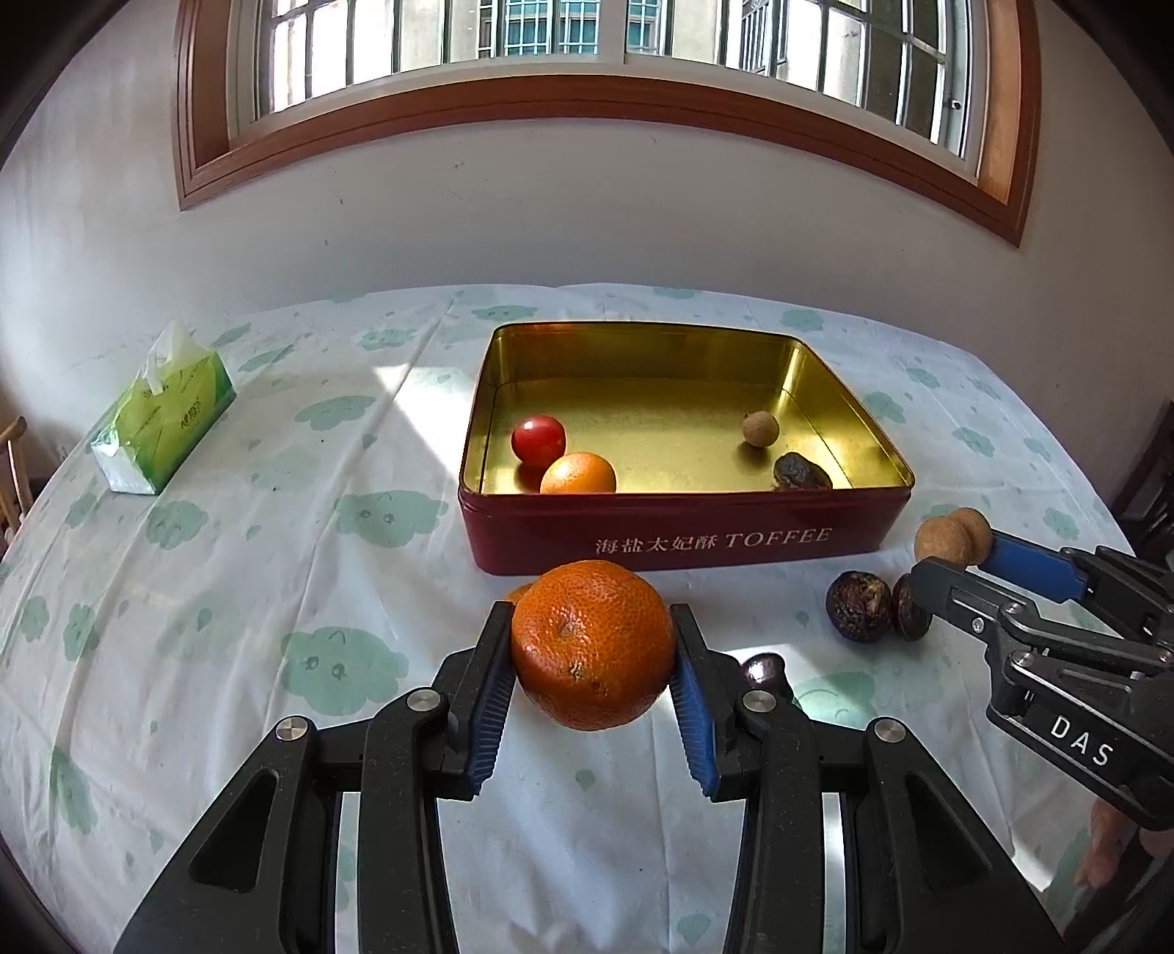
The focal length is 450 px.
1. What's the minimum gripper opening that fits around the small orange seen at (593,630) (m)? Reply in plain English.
The breadth of the small orange seen at (593,630) is about 0.038 m.
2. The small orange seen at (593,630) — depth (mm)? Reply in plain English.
From the viewpoint of this photo, the small orange seen at (593,630) is 95 mm away.
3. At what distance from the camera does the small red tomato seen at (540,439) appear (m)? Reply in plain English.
The small red tomato seen at (540,439) sits 0.248 m from the camera.
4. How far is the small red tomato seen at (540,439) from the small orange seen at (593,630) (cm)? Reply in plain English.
The distance separating the small red tomato seen at (540,439) and the small orange seen at (593,630) is roughly 16.7 cm.
